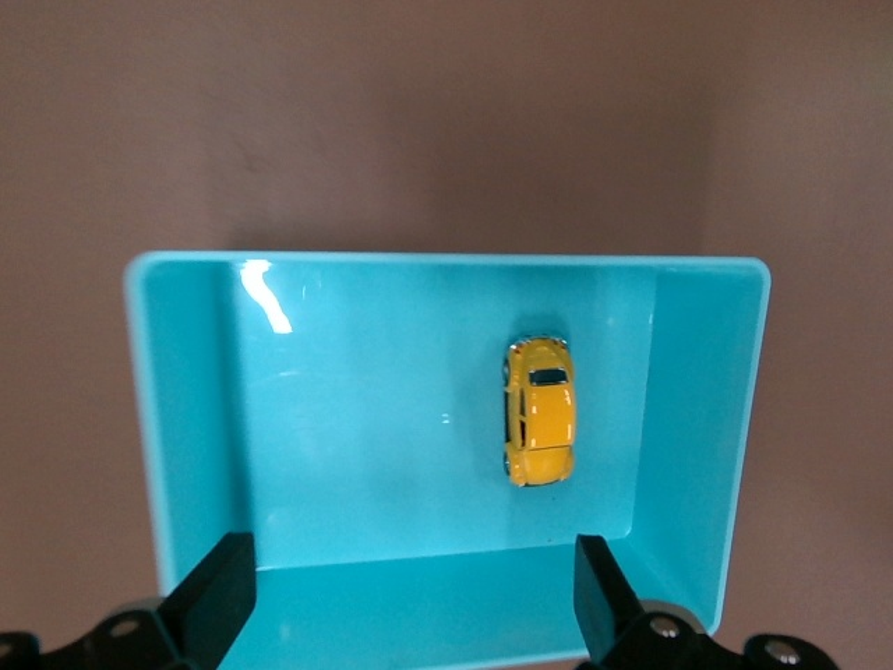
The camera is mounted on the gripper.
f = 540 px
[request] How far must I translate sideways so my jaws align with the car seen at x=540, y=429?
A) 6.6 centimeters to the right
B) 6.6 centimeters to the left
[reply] A)
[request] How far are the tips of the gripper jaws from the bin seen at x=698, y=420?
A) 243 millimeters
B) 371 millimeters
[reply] A)
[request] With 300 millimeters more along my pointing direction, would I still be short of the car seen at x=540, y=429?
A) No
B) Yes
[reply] A)
